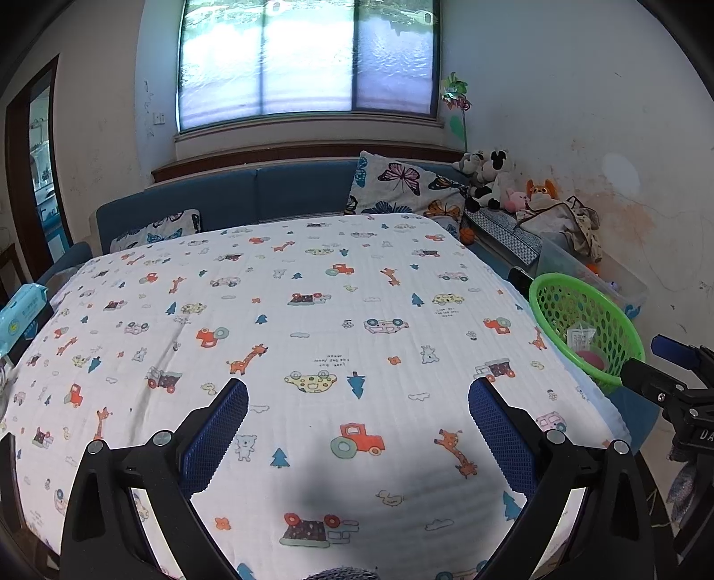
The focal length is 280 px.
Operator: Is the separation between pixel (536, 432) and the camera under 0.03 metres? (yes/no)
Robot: no
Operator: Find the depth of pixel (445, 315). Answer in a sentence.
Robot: The depth at pixel (445, 315) is 0.349 metres.
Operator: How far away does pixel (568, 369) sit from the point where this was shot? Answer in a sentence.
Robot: The distance between the lens and pixel (568, 369) is 0.263 metres.
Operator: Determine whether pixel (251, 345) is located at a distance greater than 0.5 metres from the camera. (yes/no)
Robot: no
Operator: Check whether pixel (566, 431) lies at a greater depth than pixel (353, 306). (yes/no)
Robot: no
